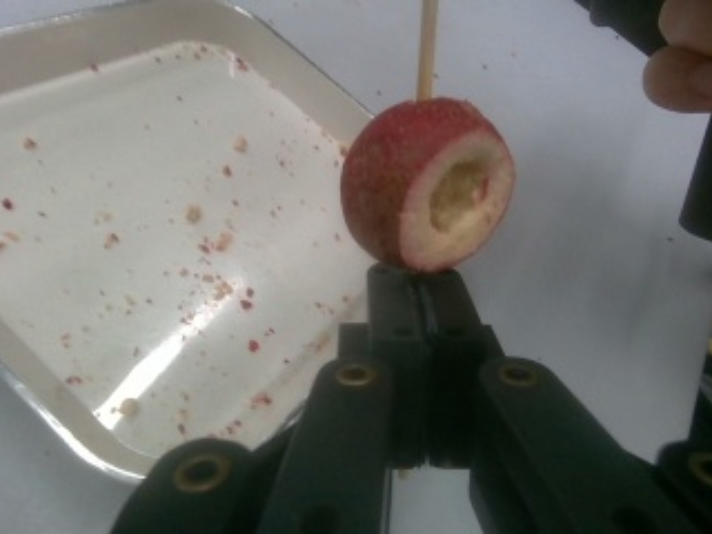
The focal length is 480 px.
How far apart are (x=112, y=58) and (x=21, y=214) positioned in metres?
0.08

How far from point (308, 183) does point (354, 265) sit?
3.8 cm

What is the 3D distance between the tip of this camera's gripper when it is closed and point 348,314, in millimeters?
53

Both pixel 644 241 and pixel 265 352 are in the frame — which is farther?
pixel 644 241

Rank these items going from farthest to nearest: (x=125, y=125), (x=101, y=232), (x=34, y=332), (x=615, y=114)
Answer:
1. (x=615, y=114)
2. (x=125, y=125)
3. (x=101, y=232)
4. (x=34, y=332)

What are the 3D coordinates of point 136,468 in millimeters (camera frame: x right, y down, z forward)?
(-52, 48, 115)

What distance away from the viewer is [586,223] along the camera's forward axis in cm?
24.5

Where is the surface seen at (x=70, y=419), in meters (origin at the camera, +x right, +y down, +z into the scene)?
(-0.068, 0.036, 0.115)

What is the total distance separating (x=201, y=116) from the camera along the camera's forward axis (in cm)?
18.5

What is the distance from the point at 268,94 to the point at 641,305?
0.20 meters

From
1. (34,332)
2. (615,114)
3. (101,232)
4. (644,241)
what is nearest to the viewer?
(34,332)

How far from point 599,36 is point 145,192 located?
382mm

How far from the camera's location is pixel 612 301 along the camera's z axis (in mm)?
220

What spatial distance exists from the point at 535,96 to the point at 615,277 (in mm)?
127

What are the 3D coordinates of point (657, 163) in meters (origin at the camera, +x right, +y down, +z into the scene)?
(0.194, -0.067, 0.305)

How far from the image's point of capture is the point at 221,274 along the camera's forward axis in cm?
15.3

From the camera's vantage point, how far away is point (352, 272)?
173 mm

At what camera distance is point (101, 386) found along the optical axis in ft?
0.41

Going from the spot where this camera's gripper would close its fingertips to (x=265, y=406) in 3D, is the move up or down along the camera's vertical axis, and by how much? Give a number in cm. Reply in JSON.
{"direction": "down", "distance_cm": 3.2}

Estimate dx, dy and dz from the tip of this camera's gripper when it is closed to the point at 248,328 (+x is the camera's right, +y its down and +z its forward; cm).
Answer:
(-4.4, 1.1, 3.4)

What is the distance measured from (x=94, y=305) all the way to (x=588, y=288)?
0.20 m

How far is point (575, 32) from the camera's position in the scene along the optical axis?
370 mm

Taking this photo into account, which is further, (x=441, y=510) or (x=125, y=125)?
(x=125, y=125)

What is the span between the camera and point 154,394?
0.13 metres

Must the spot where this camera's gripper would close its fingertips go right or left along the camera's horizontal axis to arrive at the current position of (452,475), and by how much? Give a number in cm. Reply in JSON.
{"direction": "right", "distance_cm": 1.9}

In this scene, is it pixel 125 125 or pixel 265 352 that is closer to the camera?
pixel 265 352

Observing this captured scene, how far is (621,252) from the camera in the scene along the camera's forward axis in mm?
242
